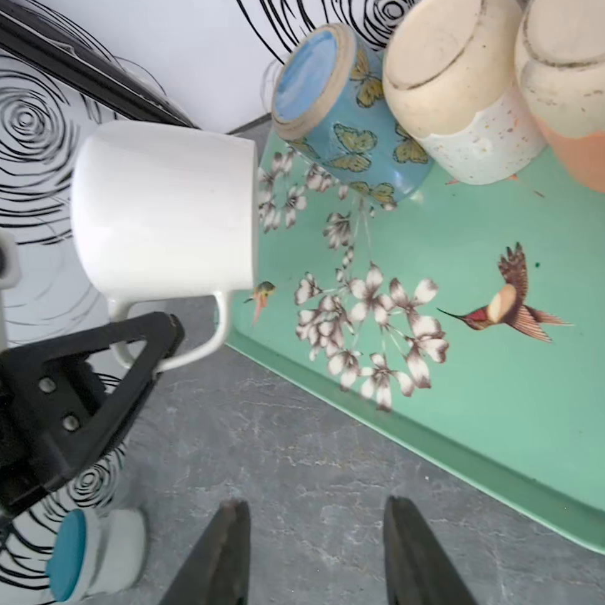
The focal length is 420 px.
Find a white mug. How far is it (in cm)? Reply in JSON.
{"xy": [164, 184], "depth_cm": 18.7}
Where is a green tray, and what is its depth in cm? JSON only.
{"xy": [594, 424], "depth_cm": 21.9}
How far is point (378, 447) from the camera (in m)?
0.313
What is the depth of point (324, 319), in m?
0.385
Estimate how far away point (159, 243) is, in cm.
18.9
